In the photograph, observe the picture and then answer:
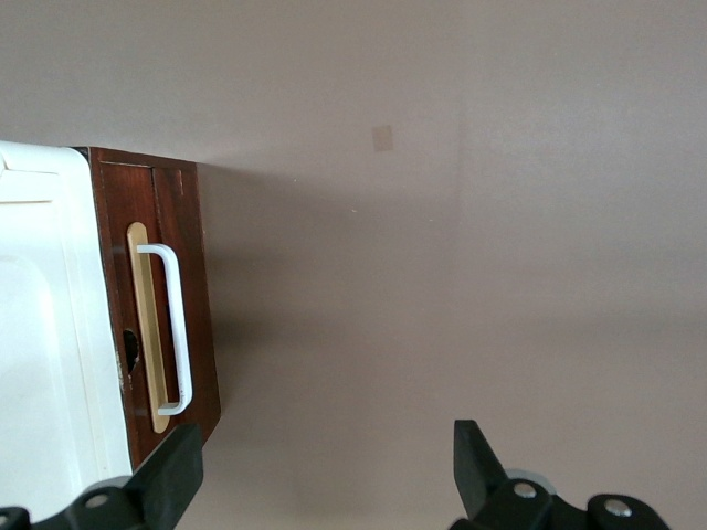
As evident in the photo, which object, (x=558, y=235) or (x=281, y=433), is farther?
(x=281, y=433)

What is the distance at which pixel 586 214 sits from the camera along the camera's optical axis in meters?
0.528

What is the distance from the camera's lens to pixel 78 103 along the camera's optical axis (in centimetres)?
51.7

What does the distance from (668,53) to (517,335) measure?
1.217 ft

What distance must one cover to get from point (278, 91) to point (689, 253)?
546mm

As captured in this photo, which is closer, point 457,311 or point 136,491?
point 136,491

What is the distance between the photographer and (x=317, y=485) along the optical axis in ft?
2.016

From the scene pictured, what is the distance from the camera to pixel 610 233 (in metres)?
0.532

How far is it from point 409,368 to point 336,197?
0.805 ft

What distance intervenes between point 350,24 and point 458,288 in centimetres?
34.2

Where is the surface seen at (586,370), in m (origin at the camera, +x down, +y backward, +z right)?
(0.133, -0.569, 0.306)

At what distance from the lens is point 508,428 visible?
0.589 m

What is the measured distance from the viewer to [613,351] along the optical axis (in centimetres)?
56.3

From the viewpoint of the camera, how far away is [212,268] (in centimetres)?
55.4

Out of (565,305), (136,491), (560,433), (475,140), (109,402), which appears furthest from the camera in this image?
(560,433)

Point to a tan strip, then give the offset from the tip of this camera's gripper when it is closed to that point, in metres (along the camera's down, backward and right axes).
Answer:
[144,326], offset (-0.001, -0.231, -0.184)

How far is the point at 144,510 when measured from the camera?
107mm

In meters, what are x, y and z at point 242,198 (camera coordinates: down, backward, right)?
(-0.091, -0.535, -0.143)
